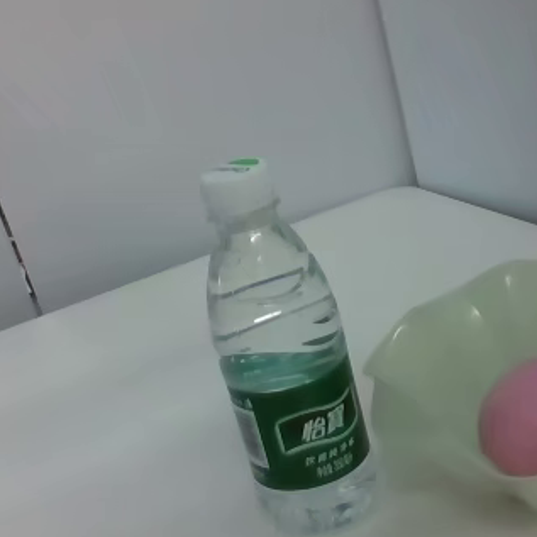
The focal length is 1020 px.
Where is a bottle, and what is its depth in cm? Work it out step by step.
Position in the image: (276, 326)
Opposite edges: (235, 162), (325, 529)
Apparent size = √((325 − 235)² + (529 − 162)²) = 378 px
True size ≈ 17.6 cm
Depth = focal length × true size ÷ apparent size = 1020 × 17.6 ÷ 378 = 47.5 cm
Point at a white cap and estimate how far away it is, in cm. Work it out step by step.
Position in the image: (238, 190)
Opposite edges: (204, 199), (268, 178)
Apparent size = √((268 − 204)² + (199 − 178)²) = 67 px
True size ≈ 2.9 cm
Depth = focal length × true size ÷ apparent size = 1020 × 2.9 ÷ 67 = 44.1 cm
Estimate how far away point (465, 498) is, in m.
0.492
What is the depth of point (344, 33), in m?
0.919
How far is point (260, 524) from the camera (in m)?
0.512
